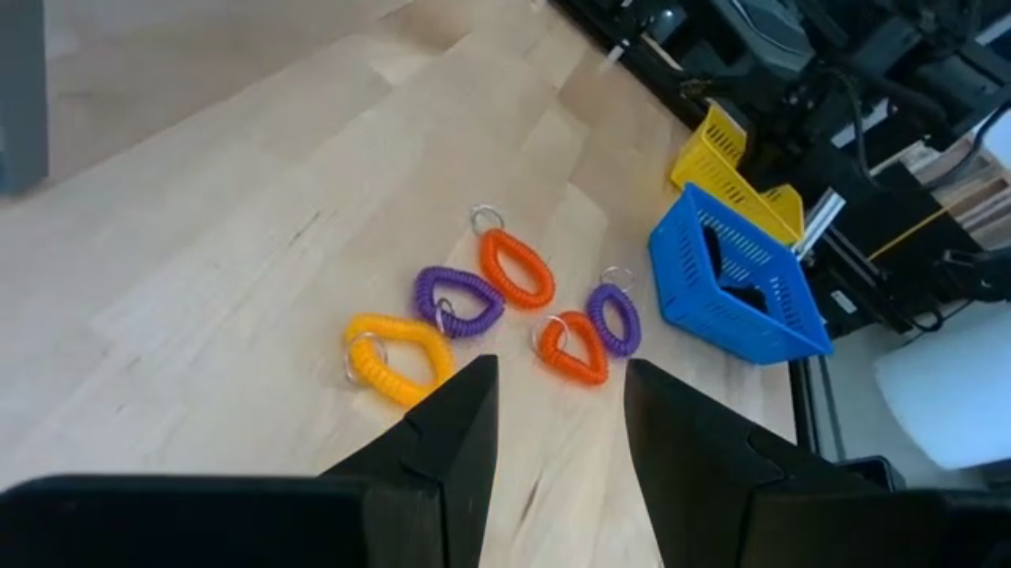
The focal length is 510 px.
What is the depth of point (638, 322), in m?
0.389
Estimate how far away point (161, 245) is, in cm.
22.1
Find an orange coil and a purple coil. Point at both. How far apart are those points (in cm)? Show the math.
Orange coil: at (499, 242), depth ≈ 34.8 cm
Purple coil: at (436, 275), depth ≈ 29.7 cm
Difference across the image ≈ 4.3 cm
Depth difference = 34.8 - 29.7 = 5.1 cm
Straight-line distance = sqrt(difference across the image^2 + depth difference^2) = sqrt(4.3^2 + 5.1^2) = 6.7 cm
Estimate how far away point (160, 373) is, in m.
0.195
